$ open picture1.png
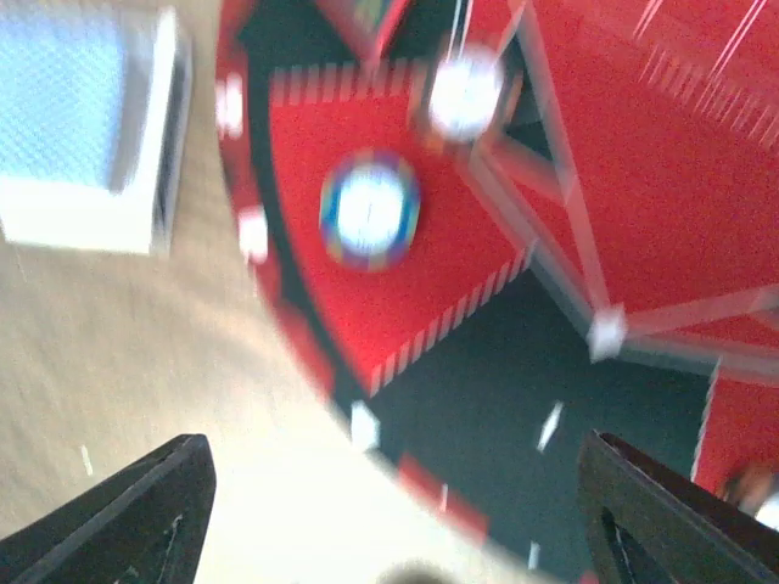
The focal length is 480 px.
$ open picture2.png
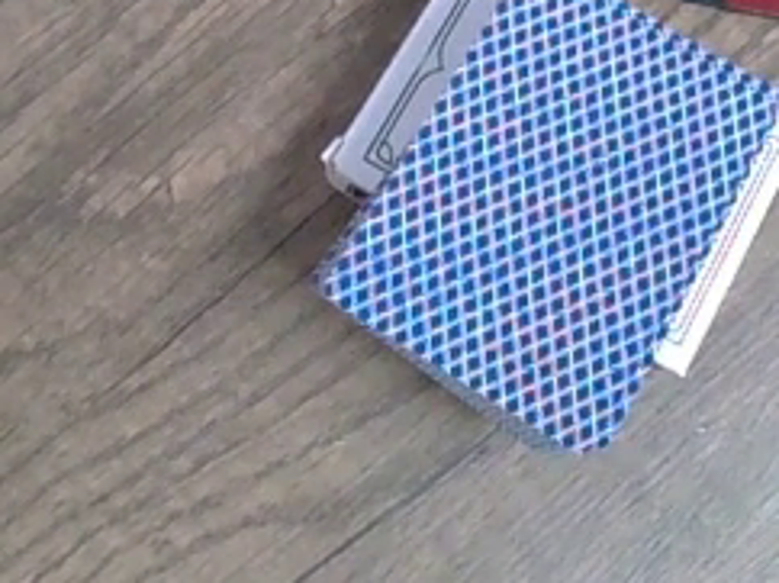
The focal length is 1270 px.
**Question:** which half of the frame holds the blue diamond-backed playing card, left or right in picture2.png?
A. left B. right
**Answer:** B.

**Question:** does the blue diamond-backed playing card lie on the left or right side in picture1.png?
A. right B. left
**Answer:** B.

